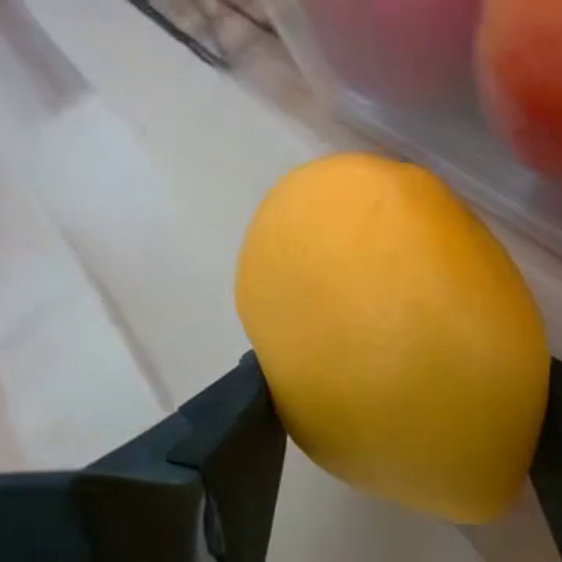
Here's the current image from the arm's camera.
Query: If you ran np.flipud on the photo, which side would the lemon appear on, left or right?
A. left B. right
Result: B
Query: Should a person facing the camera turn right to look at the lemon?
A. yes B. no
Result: B
